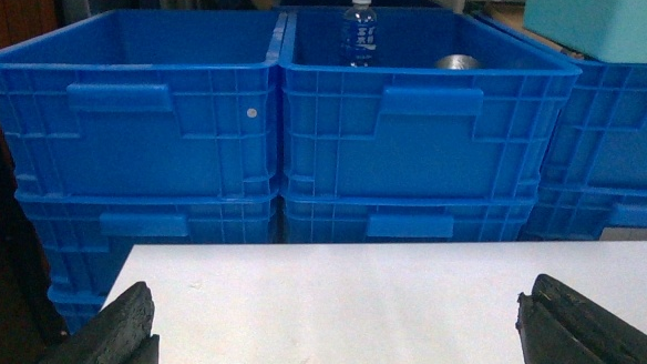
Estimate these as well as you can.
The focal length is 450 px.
**Please say if the blue crate at pixel (x=123, y=103) is on the left or right of the tool. Answer in JSON.**
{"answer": "left"}

